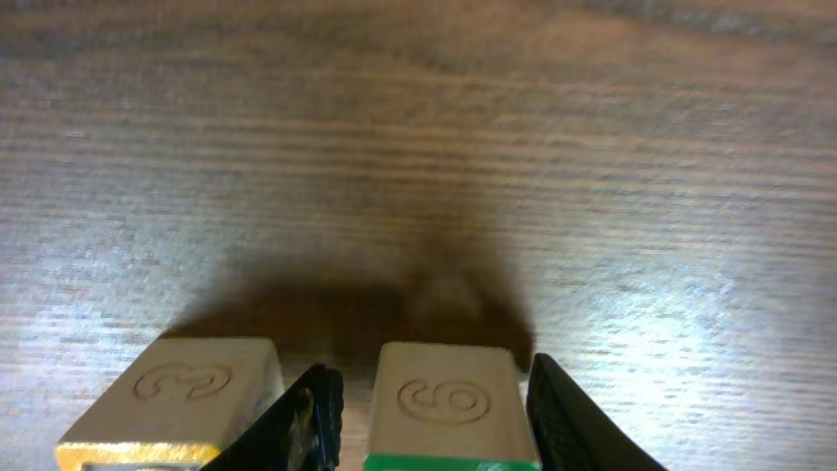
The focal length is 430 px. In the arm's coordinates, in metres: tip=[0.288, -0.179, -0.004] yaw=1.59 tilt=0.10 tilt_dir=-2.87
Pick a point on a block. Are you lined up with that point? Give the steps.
Block: at (449, 425)
Where the gripper would land: (416, 368)
Error right in the image ≈ 0.006 m
Error up in the image ≈ 0.006 m (measured in the arm's xy plane; from this camera angle, the point appears below the landing spot)
Image right, in the arm's axes = (cos(yaw), sin(yaw)) = (cos(1.59), sin(1.59)) = (-0.019, 1.000)
Image up, in the arm's axes = (-sin(yaw), cos(yaw)) = (-1.000, -0.019)
Move = error right · image right + error up · image up = 0.006 · (-0.019, 1.000) + 0.006 · (-1.000, -0.019) = (-0.006, 0.006) m
Goal = tip + move = (0.288, -0.179) + (-0.006, 0.006) = (0.282, -0.173) m
Distance to move = √((-0.006)² + 0.006²) = 0.008 m
Lined up (within 0.02 m)? 0.008 < 0.02, so yes
